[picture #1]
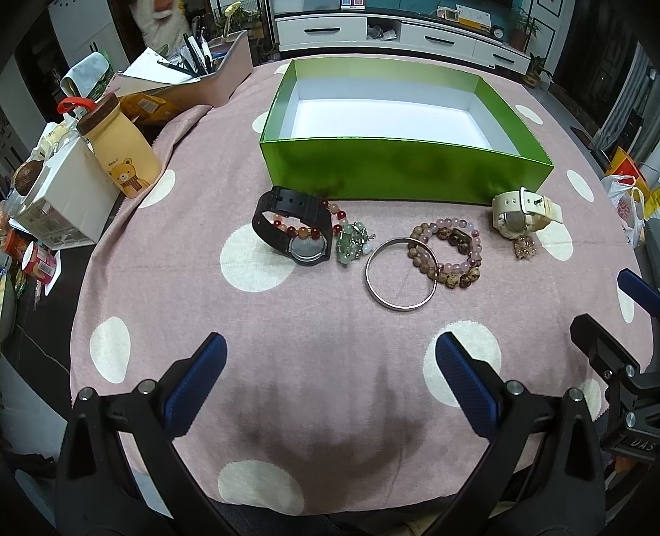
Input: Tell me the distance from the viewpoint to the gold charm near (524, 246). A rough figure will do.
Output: It's roughly 20 centimetres from the lens.
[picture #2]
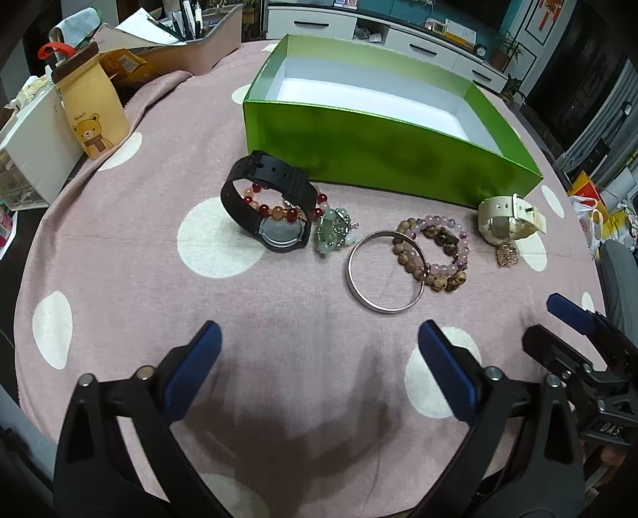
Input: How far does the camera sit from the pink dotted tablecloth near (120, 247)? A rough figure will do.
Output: It's 15 centimetres away.
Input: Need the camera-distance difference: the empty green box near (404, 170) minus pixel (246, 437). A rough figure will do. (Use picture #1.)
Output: by 5 centimetres
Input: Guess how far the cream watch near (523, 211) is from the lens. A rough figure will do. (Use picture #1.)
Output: I'd estimate 17 centimetres.
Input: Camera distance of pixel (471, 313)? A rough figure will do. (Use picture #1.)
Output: That's 18 centimetres.
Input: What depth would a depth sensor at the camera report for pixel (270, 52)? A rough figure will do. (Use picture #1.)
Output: Approximately 135 centimetres.
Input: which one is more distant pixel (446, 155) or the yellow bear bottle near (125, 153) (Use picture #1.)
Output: It would be the yellow bear bottle near (125, 153).
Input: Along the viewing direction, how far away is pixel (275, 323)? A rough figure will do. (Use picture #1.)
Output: Somewhere near 19 centimetres.
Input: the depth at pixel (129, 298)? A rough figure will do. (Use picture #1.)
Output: About 20 centimetres from the camera.
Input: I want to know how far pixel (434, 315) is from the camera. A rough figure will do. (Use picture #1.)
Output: Somewhere near 18 centimetres.
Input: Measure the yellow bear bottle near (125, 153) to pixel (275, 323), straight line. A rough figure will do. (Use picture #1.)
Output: Estimated: 27 centimetres.
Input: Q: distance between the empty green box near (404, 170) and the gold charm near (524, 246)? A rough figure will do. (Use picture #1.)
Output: My estimate is 14 centimetres.
